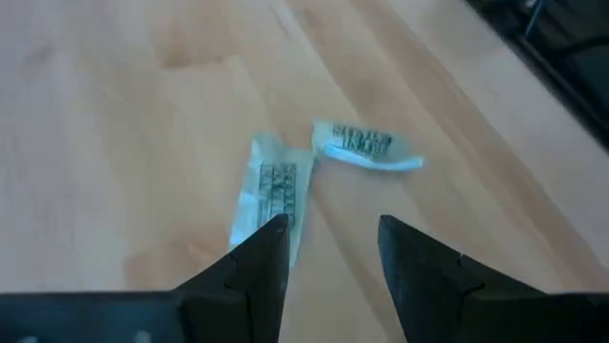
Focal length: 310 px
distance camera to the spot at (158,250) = 12.8 cm
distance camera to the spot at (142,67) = 16.5 cm
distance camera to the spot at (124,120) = 15.0 cm
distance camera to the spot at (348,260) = 13.9 cm
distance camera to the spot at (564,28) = 23.6 cm
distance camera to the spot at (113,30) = 17.2 cm
